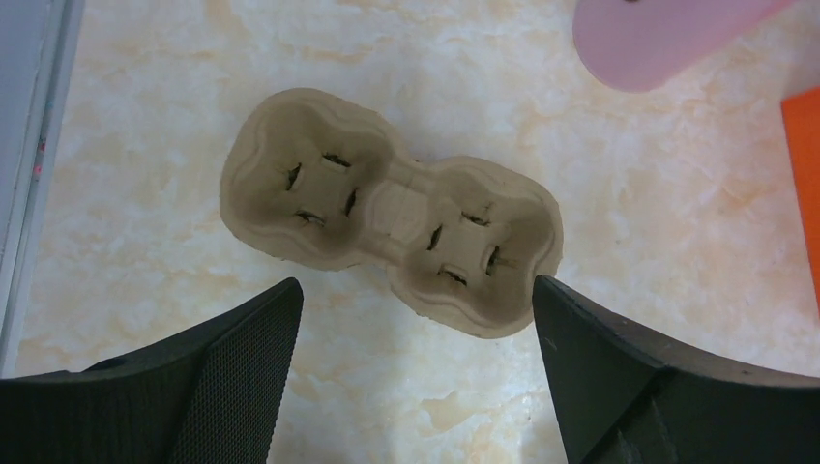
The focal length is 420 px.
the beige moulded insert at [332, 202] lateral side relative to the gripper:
left
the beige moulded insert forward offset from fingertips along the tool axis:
12.6 cm
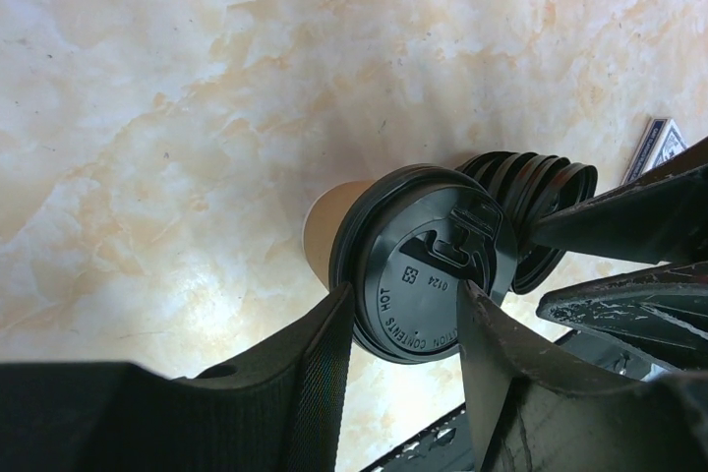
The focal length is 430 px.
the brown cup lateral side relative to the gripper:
left
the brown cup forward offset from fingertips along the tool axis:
7.5 cm
